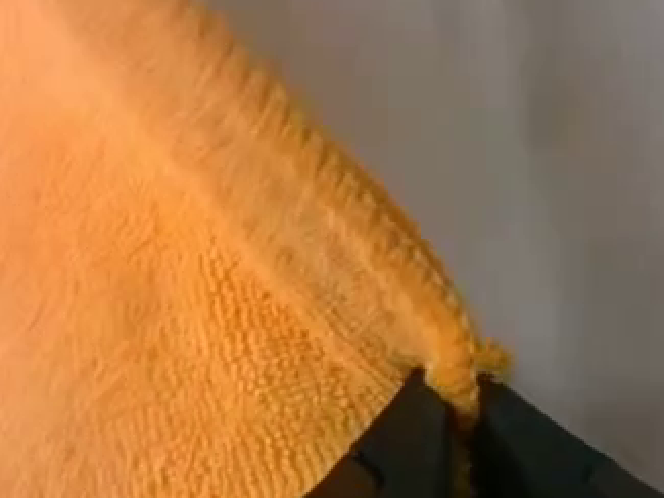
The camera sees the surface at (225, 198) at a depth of 122 mm.
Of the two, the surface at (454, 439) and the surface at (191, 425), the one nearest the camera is the surface at (454, 439).
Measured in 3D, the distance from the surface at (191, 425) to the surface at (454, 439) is 49 mm.
